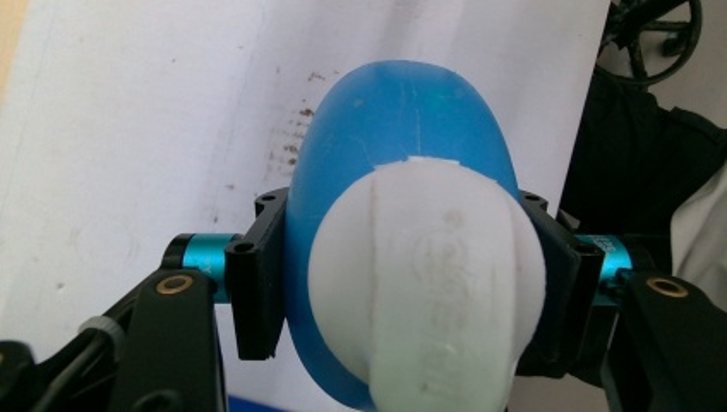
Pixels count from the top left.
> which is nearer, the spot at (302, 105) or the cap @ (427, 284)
The cap @ (427, 284).
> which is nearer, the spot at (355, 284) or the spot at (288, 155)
The spot at (355, 284).
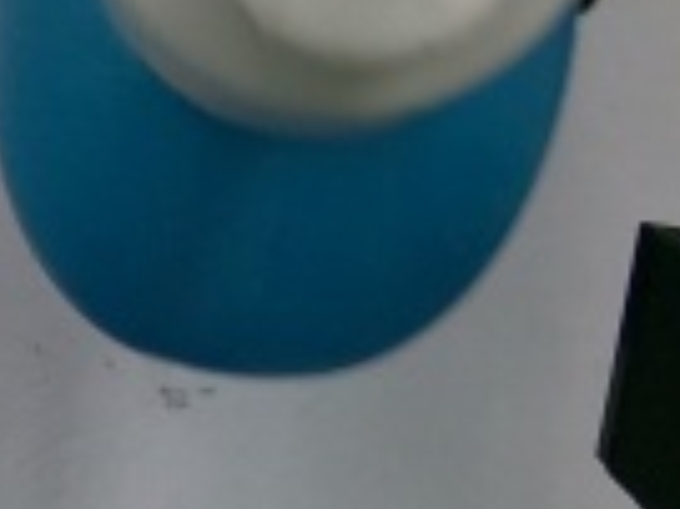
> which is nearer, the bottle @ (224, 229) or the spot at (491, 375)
The bottle @ (224, 229).
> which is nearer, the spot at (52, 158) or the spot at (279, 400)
The spot at (52, 158).
